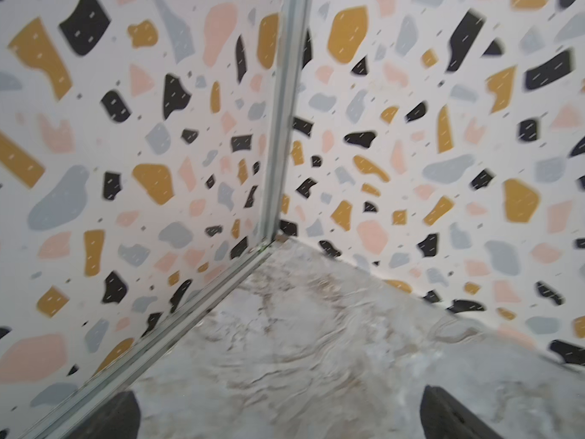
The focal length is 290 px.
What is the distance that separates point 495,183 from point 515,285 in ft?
0.509

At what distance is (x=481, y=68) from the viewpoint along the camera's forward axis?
14.95 inches

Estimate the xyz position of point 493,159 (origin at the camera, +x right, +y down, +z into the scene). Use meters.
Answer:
(0.270, -0.074, 0.405)

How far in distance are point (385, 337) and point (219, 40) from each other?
423 mm

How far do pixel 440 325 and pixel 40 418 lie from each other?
530 mm

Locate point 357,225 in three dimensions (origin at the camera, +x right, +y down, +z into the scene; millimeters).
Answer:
(118, 14, 529)

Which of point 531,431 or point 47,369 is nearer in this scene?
point 47,369

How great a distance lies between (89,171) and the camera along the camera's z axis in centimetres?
26.7

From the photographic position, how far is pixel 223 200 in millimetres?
463

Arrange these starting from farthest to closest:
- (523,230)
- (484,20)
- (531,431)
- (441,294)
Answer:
1. (441,294)
2. (523,230)
3. (484,20)
4. (531,431)

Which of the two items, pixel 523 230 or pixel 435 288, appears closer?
pixel 523 230

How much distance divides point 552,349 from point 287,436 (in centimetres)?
44.4

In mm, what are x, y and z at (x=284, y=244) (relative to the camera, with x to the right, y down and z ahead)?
(-16, 48, 550)

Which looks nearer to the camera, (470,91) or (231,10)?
(231,10)

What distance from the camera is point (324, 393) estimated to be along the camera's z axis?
0.314 meters

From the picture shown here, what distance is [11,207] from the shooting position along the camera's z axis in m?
0.220

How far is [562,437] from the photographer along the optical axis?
31.8cm

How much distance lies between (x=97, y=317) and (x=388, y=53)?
49.0cm

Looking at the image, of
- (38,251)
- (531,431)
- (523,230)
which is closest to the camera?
(38,251)

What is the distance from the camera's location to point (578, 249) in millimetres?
394

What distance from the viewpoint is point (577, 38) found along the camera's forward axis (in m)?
0.337

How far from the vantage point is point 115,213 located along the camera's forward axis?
0.301 metres

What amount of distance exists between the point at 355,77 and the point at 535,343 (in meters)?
0.479
